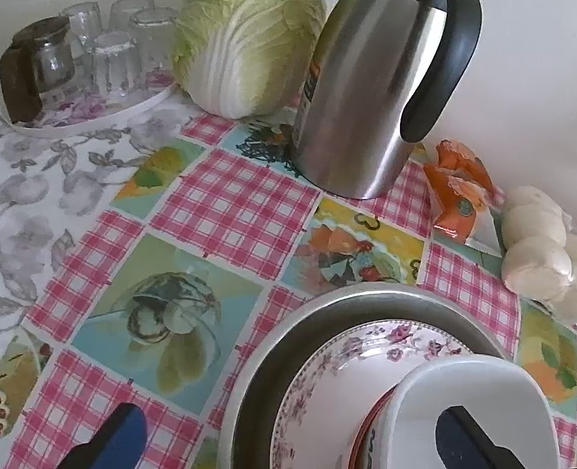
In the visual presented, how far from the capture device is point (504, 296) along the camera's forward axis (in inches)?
13.24

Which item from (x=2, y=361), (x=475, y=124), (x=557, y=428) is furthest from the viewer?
(x=475, y=124)

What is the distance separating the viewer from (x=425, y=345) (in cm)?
23.3

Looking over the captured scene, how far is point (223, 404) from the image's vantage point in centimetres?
22.7

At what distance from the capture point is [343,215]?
356 mm

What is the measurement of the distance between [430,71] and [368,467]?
23.1 cm

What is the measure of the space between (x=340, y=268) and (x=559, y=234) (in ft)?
0.855

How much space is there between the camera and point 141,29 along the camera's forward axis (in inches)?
14.37

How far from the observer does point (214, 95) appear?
354mm

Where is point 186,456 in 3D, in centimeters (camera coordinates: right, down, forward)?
(-6.9, 14.4, 19.9)

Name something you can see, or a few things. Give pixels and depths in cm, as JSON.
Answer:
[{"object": "cabbage", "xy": [252, 28], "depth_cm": 29.1}, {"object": "metal basin", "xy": [249, 388], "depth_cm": 18.0}, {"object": "tilted white squarish bowl", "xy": [465, 394], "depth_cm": 15.3}, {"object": "red-rimmed bowl", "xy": [354, 453], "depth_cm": 13.3}, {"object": "floral plate", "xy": [311, 417], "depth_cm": 19.9}, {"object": "orange packet", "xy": [459, 193], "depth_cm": 34.9}]

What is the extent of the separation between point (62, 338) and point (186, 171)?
0.194 meters

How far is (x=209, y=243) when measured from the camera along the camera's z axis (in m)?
0.302

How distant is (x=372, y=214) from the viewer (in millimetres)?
365

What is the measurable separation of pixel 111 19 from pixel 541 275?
0.611m

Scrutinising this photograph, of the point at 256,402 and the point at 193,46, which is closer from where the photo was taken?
the point at 256,402

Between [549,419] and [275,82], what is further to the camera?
[275,82]

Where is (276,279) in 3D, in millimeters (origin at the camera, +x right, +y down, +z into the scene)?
(-9, 36, 294)
